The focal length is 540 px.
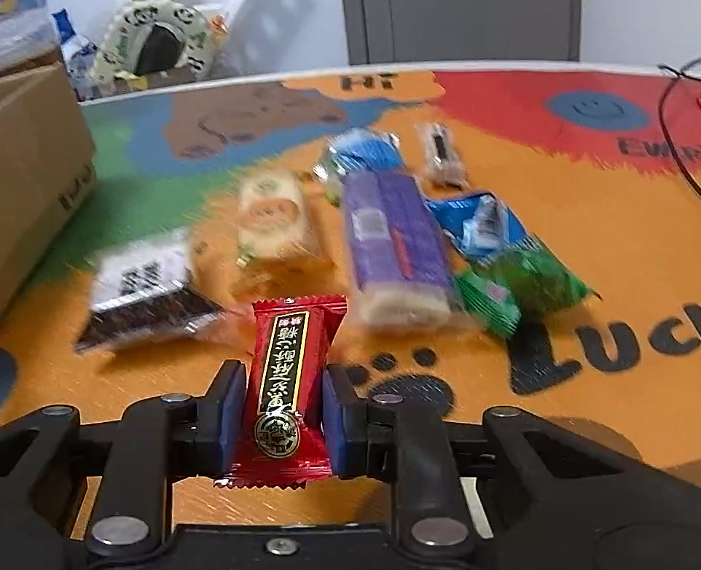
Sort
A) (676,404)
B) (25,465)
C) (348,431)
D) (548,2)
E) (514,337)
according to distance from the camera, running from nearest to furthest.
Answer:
(25,465) → (348,431) → (676,404) → (514,337) → (548,2)

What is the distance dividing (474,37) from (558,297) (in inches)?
73.14

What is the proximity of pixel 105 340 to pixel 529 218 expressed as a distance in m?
0.239

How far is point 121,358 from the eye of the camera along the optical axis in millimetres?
243

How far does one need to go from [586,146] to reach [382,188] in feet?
0.616

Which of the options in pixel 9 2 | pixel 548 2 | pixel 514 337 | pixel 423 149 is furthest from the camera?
pixel 548 2

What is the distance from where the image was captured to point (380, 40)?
5.988 feet

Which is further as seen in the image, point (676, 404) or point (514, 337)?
point (514, 337)

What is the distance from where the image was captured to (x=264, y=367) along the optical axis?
135 millimetres

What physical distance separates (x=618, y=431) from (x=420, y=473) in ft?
0.511

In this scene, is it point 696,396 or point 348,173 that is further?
point 348,173

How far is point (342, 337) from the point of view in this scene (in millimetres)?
248

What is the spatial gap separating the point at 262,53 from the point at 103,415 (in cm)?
189.3

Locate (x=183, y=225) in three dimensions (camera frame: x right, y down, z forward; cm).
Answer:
(-10.5, -3.7, 33.1)

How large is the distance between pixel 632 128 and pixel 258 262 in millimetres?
330

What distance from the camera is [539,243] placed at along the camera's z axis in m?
0.236

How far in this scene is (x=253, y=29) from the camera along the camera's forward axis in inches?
70.97

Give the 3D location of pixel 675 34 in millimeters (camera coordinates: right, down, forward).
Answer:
(852, -604, 1100)

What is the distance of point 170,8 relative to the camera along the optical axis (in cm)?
143.0

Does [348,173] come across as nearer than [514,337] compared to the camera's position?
No

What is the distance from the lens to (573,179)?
338 millimetres

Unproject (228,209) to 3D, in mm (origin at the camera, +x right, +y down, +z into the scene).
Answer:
(-78, -48, 340)

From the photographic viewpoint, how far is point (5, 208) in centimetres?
26.0
